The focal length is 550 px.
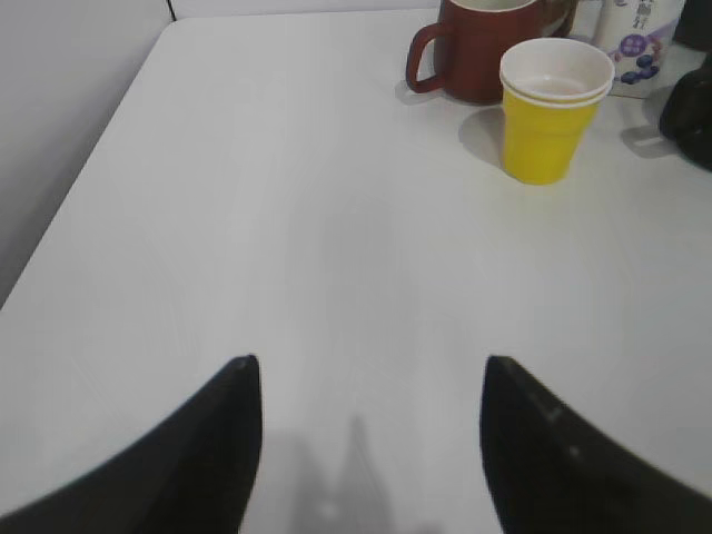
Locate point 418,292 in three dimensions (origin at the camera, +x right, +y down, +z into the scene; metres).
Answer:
(0.040, 0.028, 0.350)

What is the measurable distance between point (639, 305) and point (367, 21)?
0.412m

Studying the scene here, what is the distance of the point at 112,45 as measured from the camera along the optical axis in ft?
1.782

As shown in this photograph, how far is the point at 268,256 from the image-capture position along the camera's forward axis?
37.9 centimetres

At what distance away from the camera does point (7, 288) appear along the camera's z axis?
0.443 metres

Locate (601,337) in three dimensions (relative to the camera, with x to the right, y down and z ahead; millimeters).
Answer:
(142, 51, 319)

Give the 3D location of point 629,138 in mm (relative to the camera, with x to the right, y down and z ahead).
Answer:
(214, -87, 434)

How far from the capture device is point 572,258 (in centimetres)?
35.9

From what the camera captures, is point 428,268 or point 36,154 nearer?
point 428,268

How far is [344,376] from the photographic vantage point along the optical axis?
31.4 cm

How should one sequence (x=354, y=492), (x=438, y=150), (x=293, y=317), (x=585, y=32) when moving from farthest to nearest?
(x=585, y=32) > (x=438, y=150) > (x=293, y=317) > (x=354, y=492)

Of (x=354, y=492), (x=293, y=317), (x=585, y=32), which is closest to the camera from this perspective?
(x=354, y=492)

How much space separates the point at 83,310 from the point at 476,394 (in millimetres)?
253

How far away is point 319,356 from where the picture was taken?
32.4 centimetres

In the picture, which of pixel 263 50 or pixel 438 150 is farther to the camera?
pixel 263 50

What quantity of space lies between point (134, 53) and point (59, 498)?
59.0cm

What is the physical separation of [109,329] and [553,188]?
320 mm

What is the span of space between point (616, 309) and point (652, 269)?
42 millimetres

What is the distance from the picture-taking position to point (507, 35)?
42.8 centimetres

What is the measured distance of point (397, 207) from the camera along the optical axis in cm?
40.1

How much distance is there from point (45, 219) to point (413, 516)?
1.322 ft

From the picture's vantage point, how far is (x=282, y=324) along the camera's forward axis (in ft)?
1.117

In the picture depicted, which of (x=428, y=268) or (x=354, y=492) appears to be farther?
(x=428, y=268)
